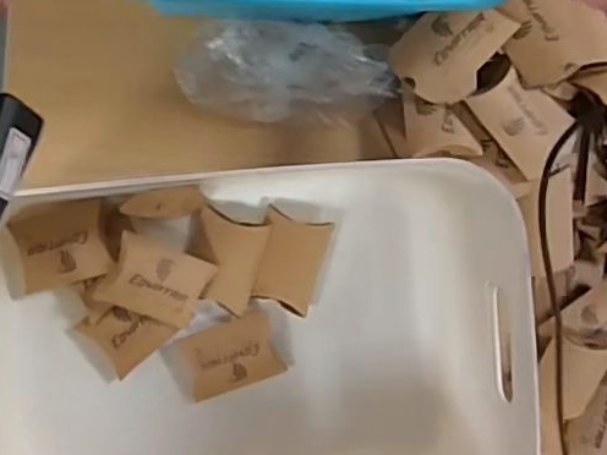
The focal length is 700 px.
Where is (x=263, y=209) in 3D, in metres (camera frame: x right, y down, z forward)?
(-0.033, -0.014, 0.566)

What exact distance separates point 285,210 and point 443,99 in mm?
149

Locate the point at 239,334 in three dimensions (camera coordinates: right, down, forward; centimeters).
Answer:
(-5.1, 8.5, 55.0)

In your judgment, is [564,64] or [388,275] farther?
[388,275]

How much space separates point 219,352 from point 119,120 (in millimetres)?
197

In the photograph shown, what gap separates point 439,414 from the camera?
0.57 metres

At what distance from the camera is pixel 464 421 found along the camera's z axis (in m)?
0.54

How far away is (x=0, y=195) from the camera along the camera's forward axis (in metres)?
0.34

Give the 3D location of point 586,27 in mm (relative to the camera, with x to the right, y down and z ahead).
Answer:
(205, -145, 520)

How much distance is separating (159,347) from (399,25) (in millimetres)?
327

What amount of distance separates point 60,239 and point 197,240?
0.10 m

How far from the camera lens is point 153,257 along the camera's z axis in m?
0.51

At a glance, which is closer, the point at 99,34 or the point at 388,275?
the point at 99,34

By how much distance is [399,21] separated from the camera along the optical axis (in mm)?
577

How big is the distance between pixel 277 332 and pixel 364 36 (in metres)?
0.25

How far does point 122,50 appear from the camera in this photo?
1.728ft

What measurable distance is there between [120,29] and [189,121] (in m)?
0.09

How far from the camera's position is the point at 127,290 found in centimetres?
50.7

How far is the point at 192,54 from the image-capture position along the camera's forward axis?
54.6 cm

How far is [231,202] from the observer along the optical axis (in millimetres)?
562
